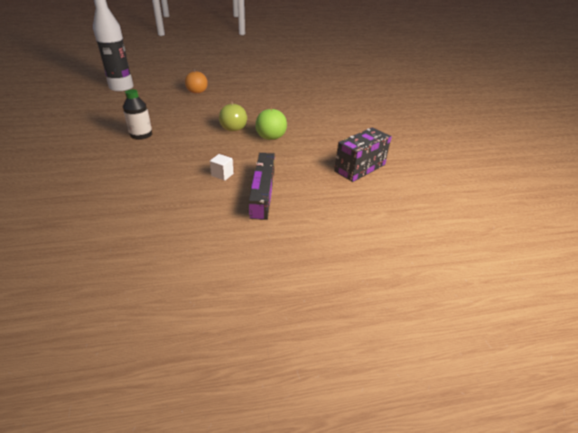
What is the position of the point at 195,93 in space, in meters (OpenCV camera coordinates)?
(-0.307, -0.405, 1.240)

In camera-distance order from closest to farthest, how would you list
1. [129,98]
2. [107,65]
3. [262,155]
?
[262,155], [129,98], [107,65]

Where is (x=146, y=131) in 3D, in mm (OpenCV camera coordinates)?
(-374, -224, 993)

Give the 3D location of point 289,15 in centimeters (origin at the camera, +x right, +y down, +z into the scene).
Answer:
(0.3, -116.3, 218.6)

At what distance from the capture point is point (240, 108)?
1017 mm

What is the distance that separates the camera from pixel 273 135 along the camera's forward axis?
984 millimetres

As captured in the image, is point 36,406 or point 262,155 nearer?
point 36,406

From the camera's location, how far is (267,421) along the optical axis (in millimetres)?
464

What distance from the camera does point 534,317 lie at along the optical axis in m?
0.598

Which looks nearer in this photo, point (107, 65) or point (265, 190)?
point (265, 190)

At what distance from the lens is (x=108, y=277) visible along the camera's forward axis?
63.1 cm

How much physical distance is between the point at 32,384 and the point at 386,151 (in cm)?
80.0

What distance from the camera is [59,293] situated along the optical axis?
60.2cm

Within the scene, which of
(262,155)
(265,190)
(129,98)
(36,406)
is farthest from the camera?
(129,98)

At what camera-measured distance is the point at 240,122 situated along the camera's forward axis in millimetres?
1015

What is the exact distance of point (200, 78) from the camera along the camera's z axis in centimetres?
120.9

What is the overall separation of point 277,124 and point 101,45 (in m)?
0.645

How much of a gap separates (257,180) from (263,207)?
0.072 meters

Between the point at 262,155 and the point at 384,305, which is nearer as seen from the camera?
the point at 384,305

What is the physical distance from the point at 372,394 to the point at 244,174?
1.825 ft

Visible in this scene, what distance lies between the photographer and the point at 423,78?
4.741 feet

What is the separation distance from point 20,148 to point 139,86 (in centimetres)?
46.6

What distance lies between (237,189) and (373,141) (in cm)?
32.8
